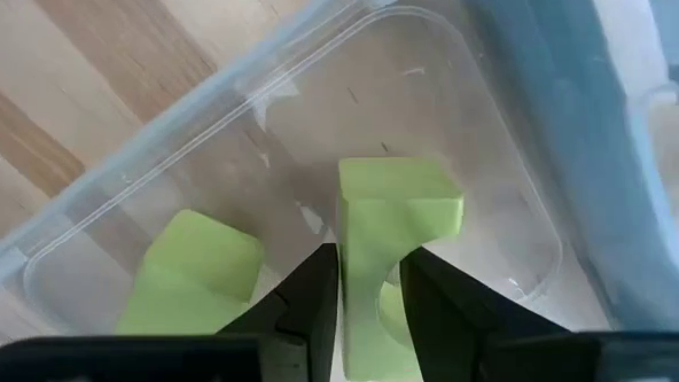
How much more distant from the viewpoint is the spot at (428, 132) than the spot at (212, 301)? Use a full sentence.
The camera's distance to the spot at (428, 132) is greater than its distance to the spot at (212, 301) by 0.8 in.
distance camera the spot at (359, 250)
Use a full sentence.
From where the picture was taken, the spot at (359, 250) is about 3.6 in away.
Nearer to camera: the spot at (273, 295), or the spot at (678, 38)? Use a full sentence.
In this photo, of the spot at (273, 295) and the spot at (678, 38), the one closer to the camera is the spot at (273, 295).
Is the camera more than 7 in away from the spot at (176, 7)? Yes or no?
no
